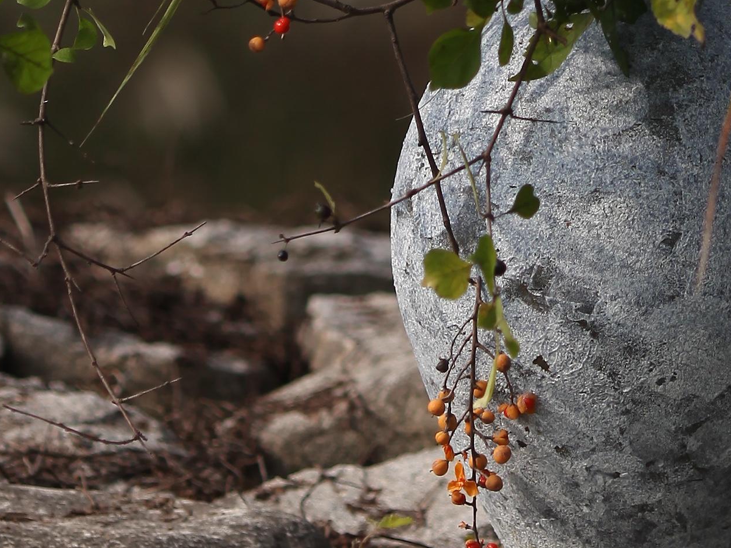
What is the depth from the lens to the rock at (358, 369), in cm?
377.6
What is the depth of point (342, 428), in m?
3.690
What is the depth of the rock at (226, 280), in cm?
400.2
